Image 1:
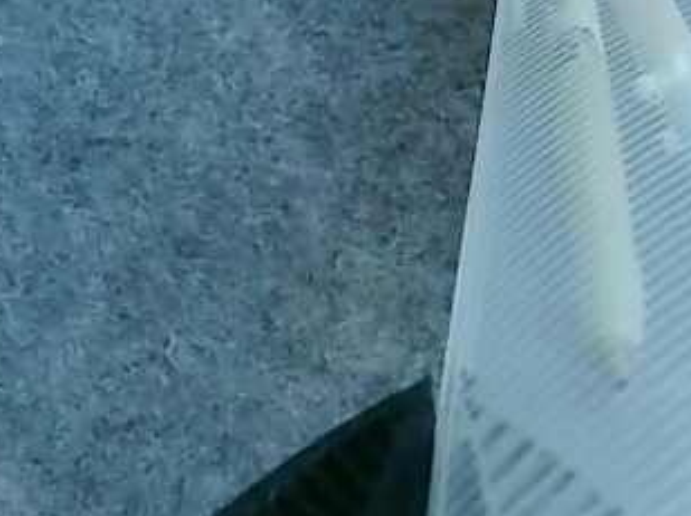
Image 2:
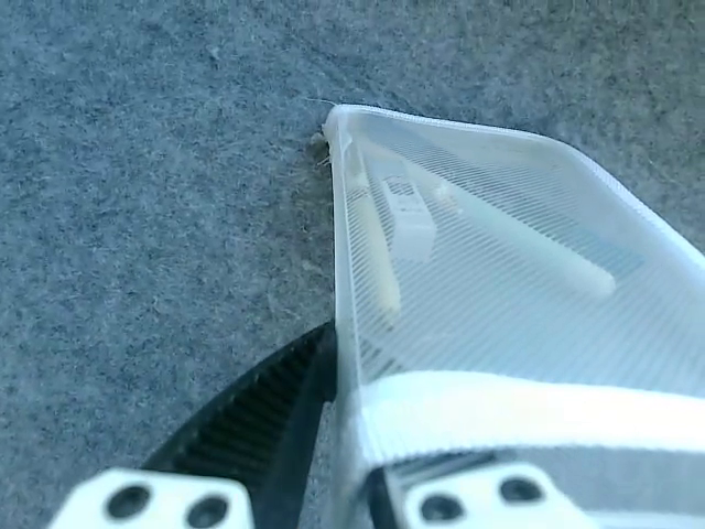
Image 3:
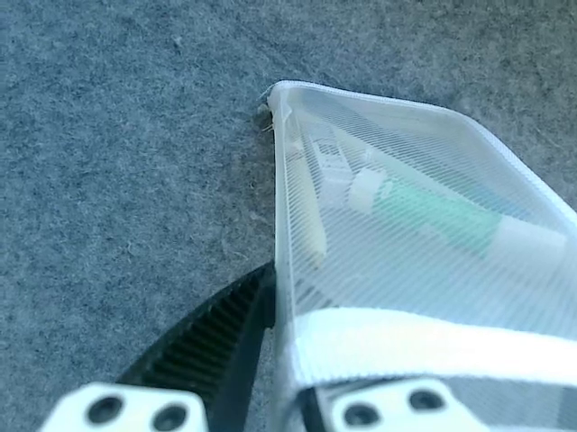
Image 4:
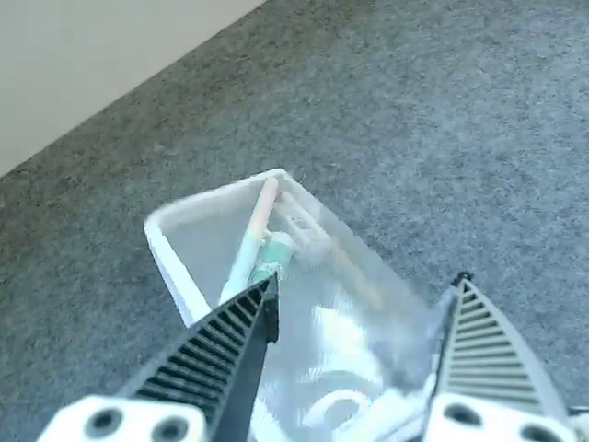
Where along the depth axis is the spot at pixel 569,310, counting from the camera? 27.9 cm.
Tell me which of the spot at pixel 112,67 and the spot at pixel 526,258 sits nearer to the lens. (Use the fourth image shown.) The spot at pixel 526,258.
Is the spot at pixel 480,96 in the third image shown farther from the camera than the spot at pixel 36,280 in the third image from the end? Yes.
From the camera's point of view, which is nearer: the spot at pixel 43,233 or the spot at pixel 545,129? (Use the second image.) The spot at pixel 43,233.
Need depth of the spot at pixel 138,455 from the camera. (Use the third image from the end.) 24.0 cm.
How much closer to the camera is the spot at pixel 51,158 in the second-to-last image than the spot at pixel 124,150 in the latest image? 18.1 cm.
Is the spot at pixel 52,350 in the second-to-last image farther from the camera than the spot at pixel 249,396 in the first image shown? No.
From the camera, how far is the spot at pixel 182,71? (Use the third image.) 26.1 cm.
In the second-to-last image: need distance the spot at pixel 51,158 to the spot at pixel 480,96 28.4 cm.
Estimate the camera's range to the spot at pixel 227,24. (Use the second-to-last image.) 26.8 cm.
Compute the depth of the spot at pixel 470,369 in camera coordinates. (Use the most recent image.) 8.7 cm.
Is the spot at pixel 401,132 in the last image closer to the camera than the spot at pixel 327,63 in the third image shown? No.
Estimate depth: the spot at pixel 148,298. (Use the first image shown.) 28.5 cm.
